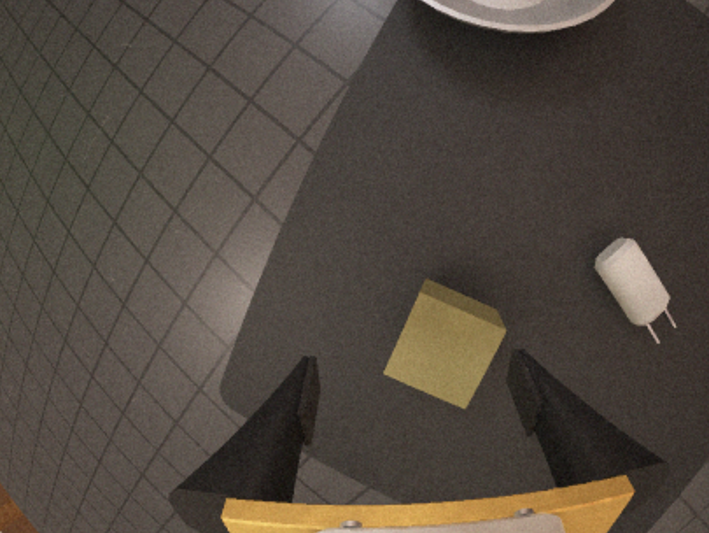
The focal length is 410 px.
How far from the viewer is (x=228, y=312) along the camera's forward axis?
23.5 centimetres

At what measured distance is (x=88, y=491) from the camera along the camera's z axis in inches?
12.08

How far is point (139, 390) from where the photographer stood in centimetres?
26.3

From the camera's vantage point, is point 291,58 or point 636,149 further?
point 291,58

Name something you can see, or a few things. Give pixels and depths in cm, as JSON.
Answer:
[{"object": "plug", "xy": [634, 283], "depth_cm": 15.9}, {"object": "cube", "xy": [447, 344], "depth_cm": 16.5}]

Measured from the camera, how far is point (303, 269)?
0.22 metres

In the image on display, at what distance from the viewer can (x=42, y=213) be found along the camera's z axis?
272mm

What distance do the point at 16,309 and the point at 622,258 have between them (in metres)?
0.47

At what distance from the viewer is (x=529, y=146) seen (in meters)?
0.18

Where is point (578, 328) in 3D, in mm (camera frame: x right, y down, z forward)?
(116, 32, 187)

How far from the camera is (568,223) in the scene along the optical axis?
0.602 feet

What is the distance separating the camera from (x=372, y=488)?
0.741ft

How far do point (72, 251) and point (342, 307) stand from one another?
0.731 feet

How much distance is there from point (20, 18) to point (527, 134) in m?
0.49

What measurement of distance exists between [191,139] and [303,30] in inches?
3.66

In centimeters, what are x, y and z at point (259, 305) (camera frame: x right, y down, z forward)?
(-5.4, 2.2, 22.8)
